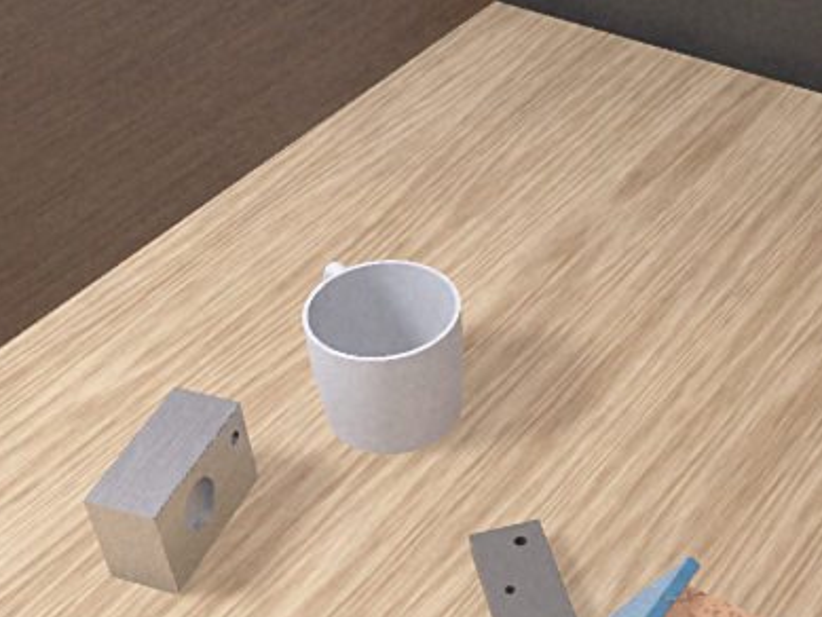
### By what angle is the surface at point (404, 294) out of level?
89 deg

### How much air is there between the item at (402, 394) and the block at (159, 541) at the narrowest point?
45mm

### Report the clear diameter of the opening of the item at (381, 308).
77mm

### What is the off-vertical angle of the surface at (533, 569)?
90 deg

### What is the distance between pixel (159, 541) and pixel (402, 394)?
141mm

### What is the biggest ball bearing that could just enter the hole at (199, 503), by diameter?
28mm

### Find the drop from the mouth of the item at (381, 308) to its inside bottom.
66mm

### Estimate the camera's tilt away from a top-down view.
51 deg

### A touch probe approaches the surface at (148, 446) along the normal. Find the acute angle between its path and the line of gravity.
0 deg

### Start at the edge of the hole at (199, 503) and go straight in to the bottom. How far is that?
5mm

